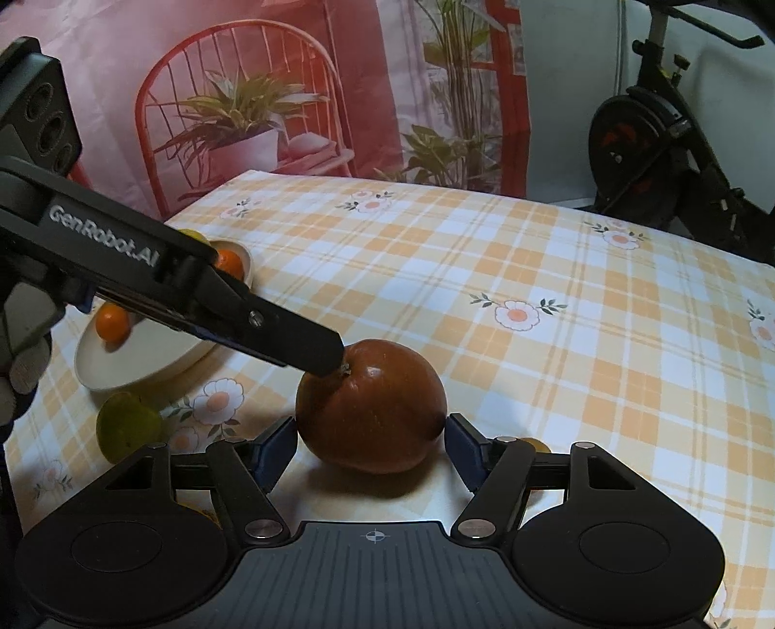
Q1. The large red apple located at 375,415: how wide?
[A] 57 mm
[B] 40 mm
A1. [A]

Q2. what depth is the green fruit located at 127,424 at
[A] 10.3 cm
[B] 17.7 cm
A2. [B]

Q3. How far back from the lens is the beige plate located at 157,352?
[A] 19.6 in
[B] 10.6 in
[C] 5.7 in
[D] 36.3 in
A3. [B]

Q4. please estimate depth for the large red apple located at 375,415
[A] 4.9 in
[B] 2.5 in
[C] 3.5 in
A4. [A]

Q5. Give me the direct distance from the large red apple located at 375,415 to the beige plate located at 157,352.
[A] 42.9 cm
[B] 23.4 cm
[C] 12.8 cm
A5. [B]

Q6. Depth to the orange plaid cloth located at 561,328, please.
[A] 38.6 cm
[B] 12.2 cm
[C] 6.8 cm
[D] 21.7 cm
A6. [D]

